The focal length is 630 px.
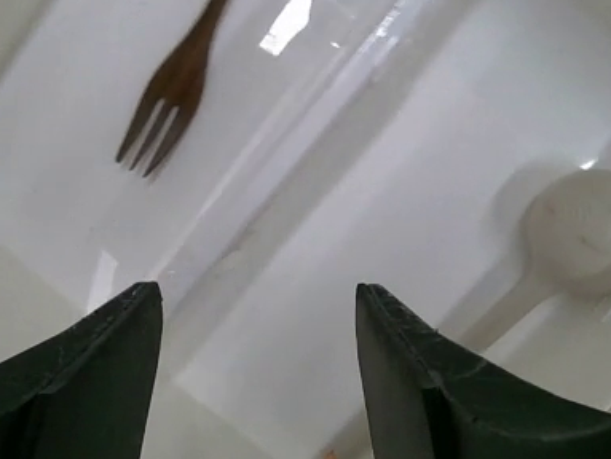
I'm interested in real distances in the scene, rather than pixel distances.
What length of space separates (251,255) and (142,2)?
0.393 ft

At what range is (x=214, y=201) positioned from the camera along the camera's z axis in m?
0.277

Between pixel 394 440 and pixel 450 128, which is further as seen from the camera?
pixel 450 128

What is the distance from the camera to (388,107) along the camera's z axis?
264 mm

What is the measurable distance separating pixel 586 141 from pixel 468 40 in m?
0.064

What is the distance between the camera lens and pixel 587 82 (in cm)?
25.7

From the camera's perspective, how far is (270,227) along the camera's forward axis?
27.6 centimetres

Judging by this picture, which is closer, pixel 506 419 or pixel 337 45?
pixel 506 419

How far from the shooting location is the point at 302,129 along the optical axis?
0.583 feet

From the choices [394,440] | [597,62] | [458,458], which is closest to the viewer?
[458,458]

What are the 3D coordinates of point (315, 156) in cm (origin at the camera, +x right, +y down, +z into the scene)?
(0.4, -3.1, 26.9)

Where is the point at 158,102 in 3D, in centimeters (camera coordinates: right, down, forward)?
(-6.4, -5.5, 27.0)

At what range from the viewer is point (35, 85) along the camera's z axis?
27.4cm

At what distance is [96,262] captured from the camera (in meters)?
0.287

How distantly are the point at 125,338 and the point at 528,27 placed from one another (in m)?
0.212

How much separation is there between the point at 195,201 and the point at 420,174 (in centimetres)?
9.9

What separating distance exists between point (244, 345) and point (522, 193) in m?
0.139

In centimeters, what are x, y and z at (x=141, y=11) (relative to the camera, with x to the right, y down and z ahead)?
(-7.1, -9.4, 26.6)

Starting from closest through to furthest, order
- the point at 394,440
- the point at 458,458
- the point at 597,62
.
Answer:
the point at 458,458 → the point at 394,440 → the point at 597,62

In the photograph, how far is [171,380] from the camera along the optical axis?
0.289 metres

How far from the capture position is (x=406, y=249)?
27.3cm

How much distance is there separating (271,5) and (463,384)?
0.214 meters

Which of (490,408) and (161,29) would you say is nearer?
(490,408)
